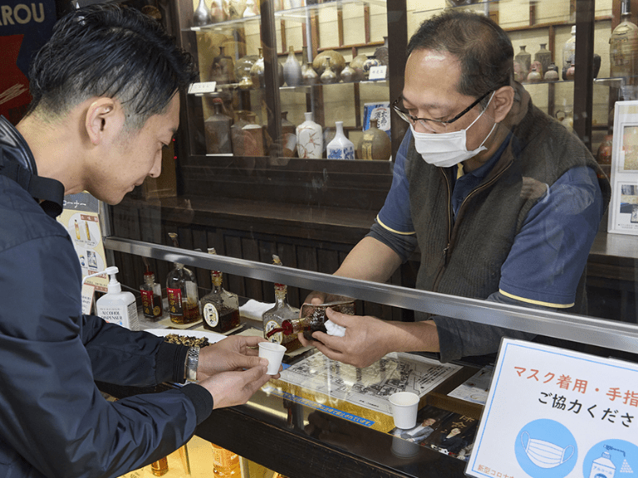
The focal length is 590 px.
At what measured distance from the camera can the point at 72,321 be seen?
0.86m

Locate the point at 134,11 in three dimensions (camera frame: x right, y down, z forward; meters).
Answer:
(-0.34, -0.42, 1.06)

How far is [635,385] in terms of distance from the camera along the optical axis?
3.27 ft

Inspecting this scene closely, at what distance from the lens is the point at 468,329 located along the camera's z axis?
1298mm

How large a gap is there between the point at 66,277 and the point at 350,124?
0.84 metres

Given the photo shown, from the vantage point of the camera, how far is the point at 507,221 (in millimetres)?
1226

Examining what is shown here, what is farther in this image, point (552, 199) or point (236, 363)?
point (236, 363)

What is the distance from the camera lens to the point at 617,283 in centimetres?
108

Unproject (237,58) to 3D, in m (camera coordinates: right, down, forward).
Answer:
(-0.24, -0.52, 1.69)

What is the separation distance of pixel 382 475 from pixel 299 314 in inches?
23.8

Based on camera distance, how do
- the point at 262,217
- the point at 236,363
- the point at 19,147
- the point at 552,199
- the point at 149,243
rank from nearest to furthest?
1. the point at 19,147
2. the point at 552,199
3. the point at 236,363
4. the point at 262,217
5. the point at 149,243

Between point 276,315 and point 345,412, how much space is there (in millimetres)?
441

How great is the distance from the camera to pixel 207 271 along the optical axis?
77.4 inches

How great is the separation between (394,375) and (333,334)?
18cm

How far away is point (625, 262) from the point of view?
1072 mm

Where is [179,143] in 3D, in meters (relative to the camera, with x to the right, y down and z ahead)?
(-0.43, -0.29, 1.80)

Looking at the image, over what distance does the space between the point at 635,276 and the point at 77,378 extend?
3.10ft

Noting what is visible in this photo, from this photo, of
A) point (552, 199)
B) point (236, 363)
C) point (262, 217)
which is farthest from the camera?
point (262, 217)

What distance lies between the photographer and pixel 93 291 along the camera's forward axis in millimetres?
2075

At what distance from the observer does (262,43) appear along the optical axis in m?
1.64

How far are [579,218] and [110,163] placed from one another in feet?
2.80

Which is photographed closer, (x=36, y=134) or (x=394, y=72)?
(x=36, y=134)

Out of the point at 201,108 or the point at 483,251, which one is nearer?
the point at 483,251
